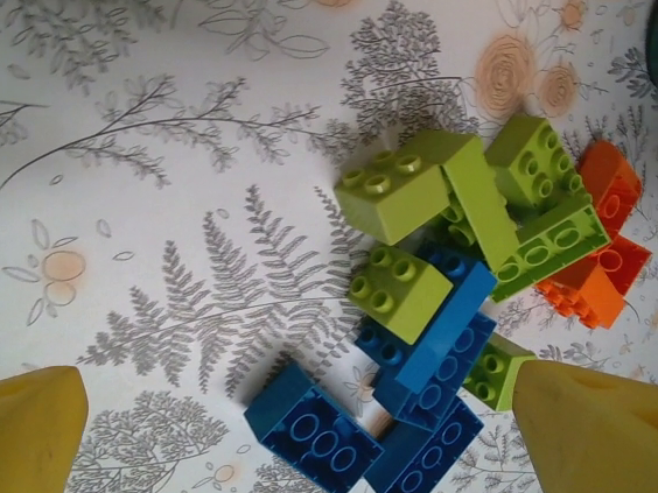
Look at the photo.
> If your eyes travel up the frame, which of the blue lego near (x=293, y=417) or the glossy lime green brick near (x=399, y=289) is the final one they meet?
the glossy lime green brick
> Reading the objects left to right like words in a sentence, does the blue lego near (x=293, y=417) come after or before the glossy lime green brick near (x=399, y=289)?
before
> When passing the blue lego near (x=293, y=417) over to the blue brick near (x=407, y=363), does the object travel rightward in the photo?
yes
